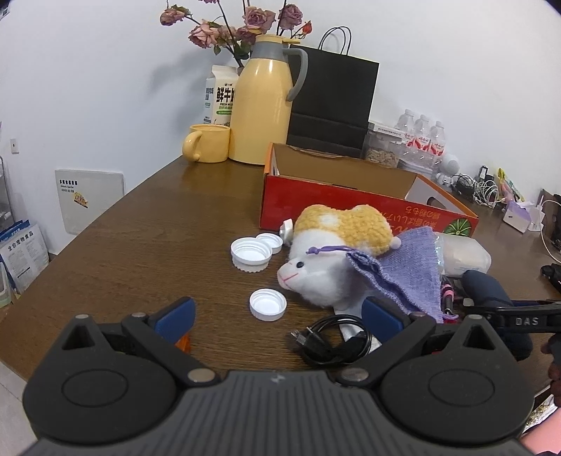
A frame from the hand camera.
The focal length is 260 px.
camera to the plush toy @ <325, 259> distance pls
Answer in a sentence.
The camera sees the plush toy @ <325, 259> at a depth of 8.0in.
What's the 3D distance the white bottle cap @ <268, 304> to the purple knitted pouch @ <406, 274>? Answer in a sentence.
In the real scene, the white bottle cap @ <268, 304> and the purple knitted pouch @ <406, 274> are separated by 5.4in, point to point.
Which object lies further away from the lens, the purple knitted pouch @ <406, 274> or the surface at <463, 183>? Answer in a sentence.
As for the purple knitted pouch @ <406, 274> and the surface at <463, 183>, the farther away is the surface at <463, 183>.
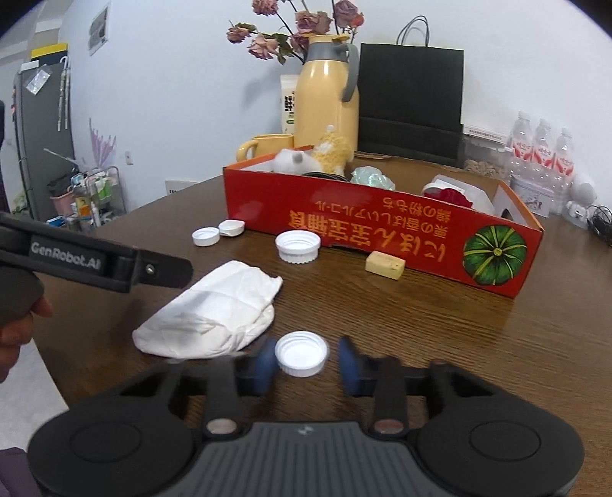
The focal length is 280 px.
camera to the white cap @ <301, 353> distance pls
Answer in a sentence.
The camera sees the white cap @ <301, 353> at a depth of 6.2in.
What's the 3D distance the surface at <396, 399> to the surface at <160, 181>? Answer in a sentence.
In the real scene, the surface at <396, 399> and the surface at <160, 181> are separated by 59.1in, point to point.
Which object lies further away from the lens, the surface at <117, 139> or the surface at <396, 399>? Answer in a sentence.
As for the surface at <117, 139> and the surface at <396, 399>, the farther away is the surface at <117, 139>.
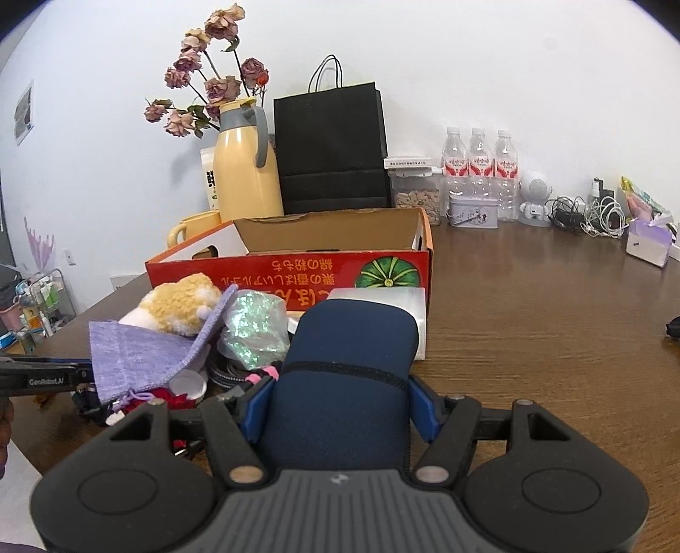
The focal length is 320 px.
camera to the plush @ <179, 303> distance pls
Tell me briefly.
The camera sees the plush @ <179, 303> at a depth of 9.9in.
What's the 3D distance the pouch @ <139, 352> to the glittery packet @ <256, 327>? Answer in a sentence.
In the real scene, the pouch @ <139, 352> and the glittery packet @ <256, 327> are separated by 3.7in, point to point.
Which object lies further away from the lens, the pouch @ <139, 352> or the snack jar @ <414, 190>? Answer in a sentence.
As for the pouch @ <139, 352> and the snack jar @ <414, 190>, the farther away is the snack jar.
